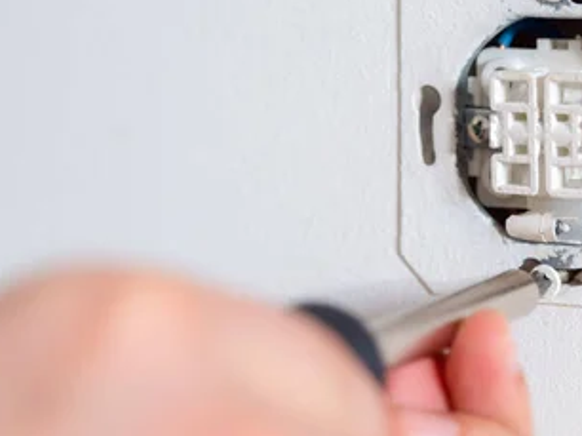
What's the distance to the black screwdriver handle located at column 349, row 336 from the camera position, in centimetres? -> Depth: 32.8 centimetres.
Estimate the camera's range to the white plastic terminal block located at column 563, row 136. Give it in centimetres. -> It's about 43.4 centimetres away.
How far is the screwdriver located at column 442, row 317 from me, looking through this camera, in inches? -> The screwdriver located at column 442, row 317 sits about 15.4 inches away.
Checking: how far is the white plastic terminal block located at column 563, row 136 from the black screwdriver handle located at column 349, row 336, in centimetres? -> approx 11.8 centimetres
